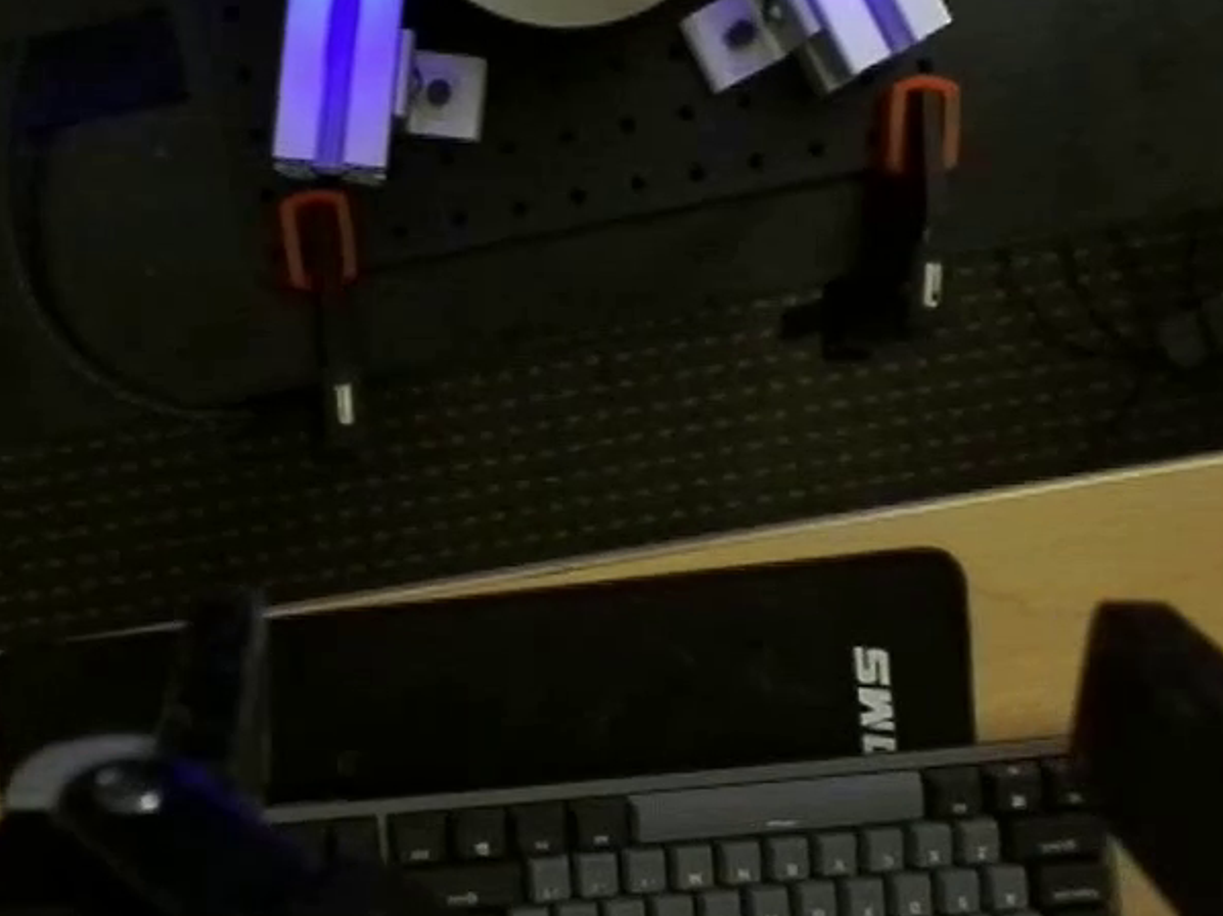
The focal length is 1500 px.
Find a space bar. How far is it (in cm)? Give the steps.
Pixel: (870, 796)
Opposite edges: (634, 819), (921, 794)
Size in pixels = √((921 − 634)² + (819 − 794)²) = 288 px
Real size ≈ 11.7 cm
Distance = focal length × real size ÷ size in pixels = 1500 × 11.7 ÷ 288 = 60.9 cm
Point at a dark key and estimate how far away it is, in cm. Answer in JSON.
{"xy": [479, 843], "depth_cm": 60.3}
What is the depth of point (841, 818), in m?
0.605
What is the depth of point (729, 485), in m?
1.424
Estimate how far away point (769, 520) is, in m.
1.425
